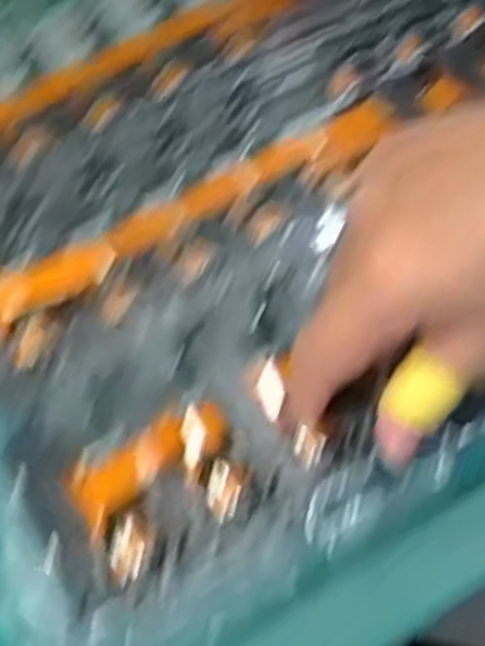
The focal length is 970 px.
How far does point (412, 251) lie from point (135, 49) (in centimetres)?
21.1

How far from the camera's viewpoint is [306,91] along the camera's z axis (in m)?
0.41

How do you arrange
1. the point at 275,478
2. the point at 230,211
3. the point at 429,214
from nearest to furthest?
the point at 429,214 → the point at 275,478 → the point at 230,211

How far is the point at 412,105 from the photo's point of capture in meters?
0.42

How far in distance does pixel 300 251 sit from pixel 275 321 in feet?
0.09

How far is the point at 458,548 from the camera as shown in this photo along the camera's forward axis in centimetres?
37.4

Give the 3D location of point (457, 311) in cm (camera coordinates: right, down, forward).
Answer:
(6.3, -0.4, 27.7)

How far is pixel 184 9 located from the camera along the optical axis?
445mm

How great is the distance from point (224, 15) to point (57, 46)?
0.08m

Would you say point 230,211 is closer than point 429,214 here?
No

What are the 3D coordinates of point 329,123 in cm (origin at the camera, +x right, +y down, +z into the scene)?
(3.7, -8.6, 40.9)

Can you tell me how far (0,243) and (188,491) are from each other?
0.411 feet

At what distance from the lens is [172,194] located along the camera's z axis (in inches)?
15.93

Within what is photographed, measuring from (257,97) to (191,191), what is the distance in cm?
4.8

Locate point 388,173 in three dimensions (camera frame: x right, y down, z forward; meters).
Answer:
(0.044, -0.045, 0.287)

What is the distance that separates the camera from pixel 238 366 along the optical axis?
35.0 centimetres

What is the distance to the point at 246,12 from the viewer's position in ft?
1.45

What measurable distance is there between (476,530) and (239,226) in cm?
15.2

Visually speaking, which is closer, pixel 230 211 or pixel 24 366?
pixel 24 366

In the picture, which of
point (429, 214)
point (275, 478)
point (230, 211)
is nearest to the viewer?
point (429, 214)

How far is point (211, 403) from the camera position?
342mm

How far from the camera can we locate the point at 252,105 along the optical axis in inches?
15.80

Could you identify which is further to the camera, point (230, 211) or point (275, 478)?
point (230, 211)
